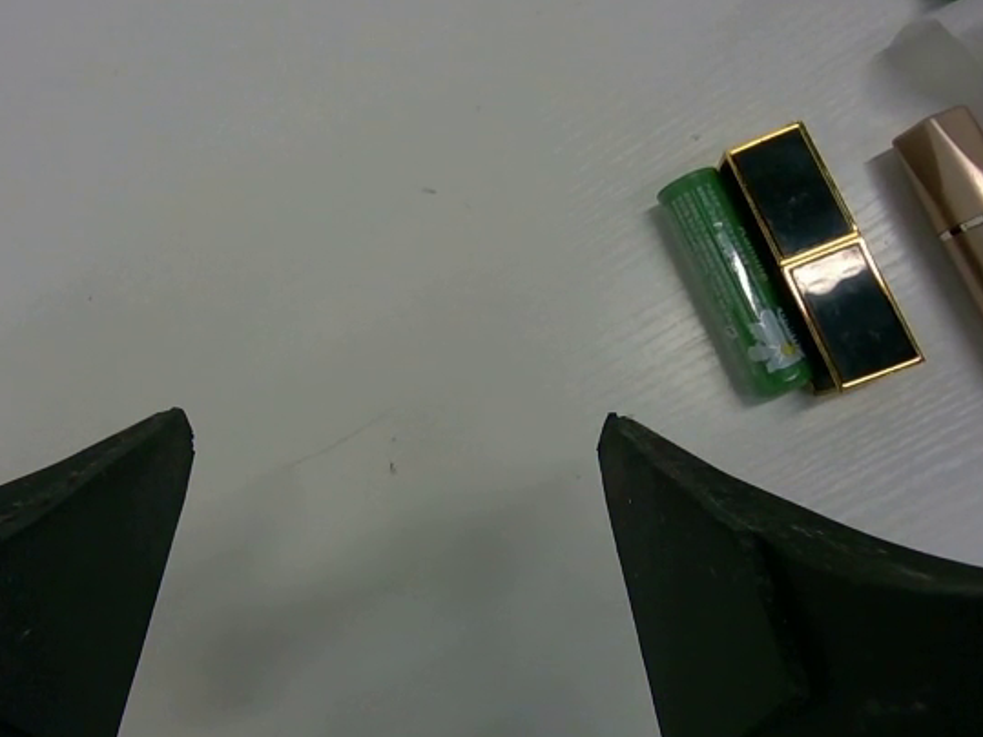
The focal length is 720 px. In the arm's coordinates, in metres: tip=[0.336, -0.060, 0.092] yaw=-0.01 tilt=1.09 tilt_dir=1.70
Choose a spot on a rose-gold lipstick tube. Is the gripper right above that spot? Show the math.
Rose-gold lipstick tube: at (952, 161)
Where the gripper would land: (472, 448)
Offset right in the image ≈ 0.139 m
Offset up in the image ≈ 0.072 m
Image right, in the arm's axes = (cos(yaw), sin(yaw)) = (cos(-0.01), sin(-0.01)) = (1.000, -0.010)
Image up, in the arm's axes = (-sin(yaw), cos(yaw)) = (0.010, 1.000)
Move = offset right * image right + offset up * image up = 0.139 * (1.000, -0.010) + 0.072 * (0.010, 1.000) = (0.140, 0.071) m
Target = tip + move = (0.336, -0.060) + (0.140, 0.071) = (0.476, 0.011) m
Distance to move = sqrt(0.140^2 + 0.071^2) = 0.157 m
Lined up (within 0.02 m)? 0.157 >= 0.02, so no
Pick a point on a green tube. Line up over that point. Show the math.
Green tube: at (766, 352)
Where the gripper would land: (472, 448)
Offset right in the image ≈ 0.088 m
Offset up in the image ≈ 0.023 m
Image right, in the arm's axes = (cos(yaw), sin(yaw)) = (cos(-0.01), sin(-0.01)) = (1.000, -0.010)
Image up, in the arm's axes = (-sin(yaw), cos(yaw)) = (0.010, 1.000)
Move = offset right * image right + offset up * image up = 0.088 * (1.000, -0.010) + 0.023 * (0.010, 1.000) = (0.088, 0.022) m
Target = tip + move = (0.336, -0.060) + (0.088, 0.022) = (0.424, -0.038) m
Distance to move = sqrt(0.088^2 + 0.022^2) = 0.091 m
Lined up to begin with (within 0.02 m)? 0.091 >= 0.02, so no
